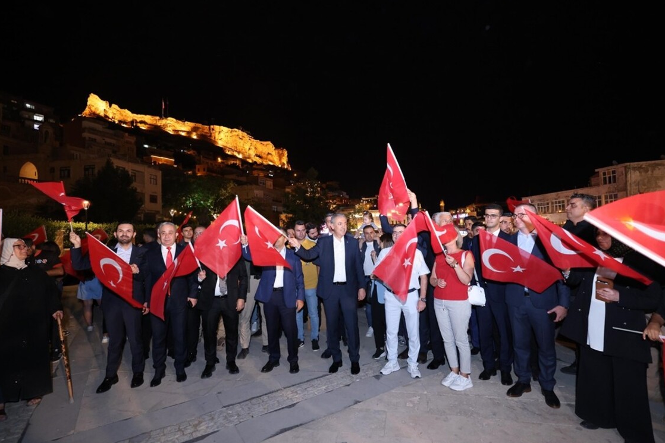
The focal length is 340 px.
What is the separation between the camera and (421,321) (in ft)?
20.1

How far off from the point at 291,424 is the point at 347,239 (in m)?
2.77

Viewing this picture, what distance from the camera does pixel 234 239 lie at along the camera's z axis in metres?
5.26

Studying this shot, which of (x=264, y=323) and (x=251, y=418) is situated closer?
(x=251, y=418)

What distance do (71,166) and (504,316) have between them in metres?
44.5

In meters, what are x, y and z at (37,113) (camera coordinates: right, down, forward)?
(-45.83, -16.74, 54.50)

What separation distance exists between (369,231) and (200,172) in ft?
260

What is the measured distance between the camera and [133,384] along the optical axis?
5.21 metres

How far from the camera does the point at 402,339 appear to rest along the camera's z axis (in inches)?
284

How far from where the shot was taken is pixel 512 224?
222 inches

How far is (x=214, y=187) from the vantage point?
55.8 meters

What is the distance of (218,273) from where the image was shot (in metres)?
5.14

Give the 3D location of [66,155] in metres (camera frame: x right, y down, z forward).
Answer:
(-29.08, -7.21, 38.24)

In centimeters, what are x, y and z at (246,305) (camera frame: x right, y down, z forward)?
(-165, 162, 666)

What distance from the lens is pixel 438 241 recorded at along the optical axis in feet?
14.7

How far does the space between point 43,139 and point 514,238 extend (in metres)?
53.0

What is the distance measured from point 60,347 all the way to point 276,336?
4.11 metres

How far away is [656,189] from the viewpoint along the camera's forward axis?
29.7m

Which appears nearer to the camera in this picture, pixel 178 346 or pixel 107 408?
pixel 107 408

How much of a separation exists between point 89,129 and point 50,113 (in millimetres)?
16968

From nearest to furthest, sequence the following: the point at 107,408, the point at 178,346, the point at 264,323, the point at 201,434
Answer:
the point at 201,434, the point at 107,408, the point at 178,346, the point at 264,323

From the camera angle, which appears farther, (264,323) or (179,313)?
(264,323)

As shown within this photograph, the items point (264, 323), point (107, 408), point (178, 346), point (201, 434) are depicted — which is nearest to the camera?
point (201, 434)
